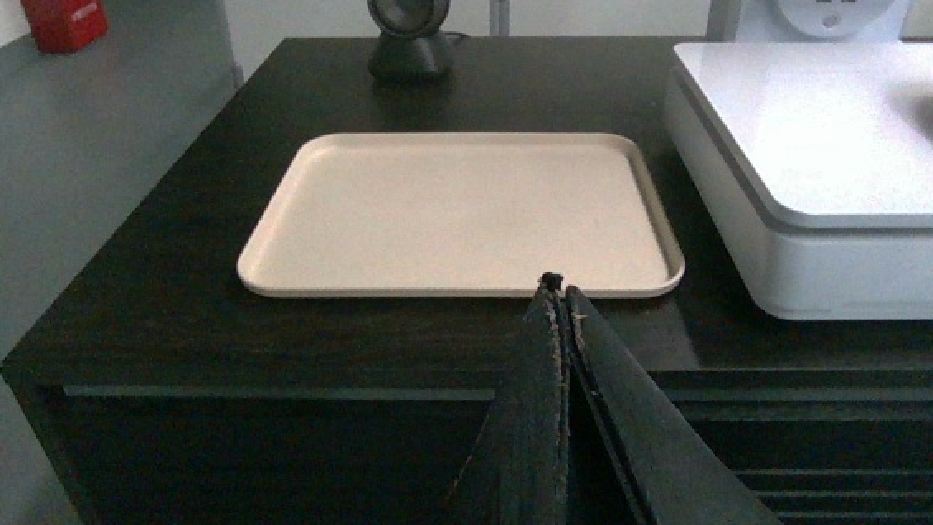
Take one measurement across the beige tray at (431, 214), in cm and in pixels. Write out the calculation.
True span ≈ 30.4 cm
Opposite edges: (263, 214), (666, 216)
Span in pixels = √((666 - 263)² + (216 - 214)²) = 403 px
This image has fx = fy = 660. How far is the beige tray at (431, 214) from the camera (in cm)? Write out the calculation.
Depth = focal length · true span / span in pixels = 660 · 30.4 / 403 = 49.8 cm
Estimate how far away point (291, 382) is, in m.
0.385
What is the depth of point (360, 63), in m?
0.807
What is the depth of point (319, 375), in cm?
38.3
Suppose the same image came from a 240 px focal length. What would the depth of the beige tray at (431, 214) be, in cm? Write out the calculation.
Depth = focal length · true span / span in pixels = 240 · 30.4 / 403 = 18.1 cm
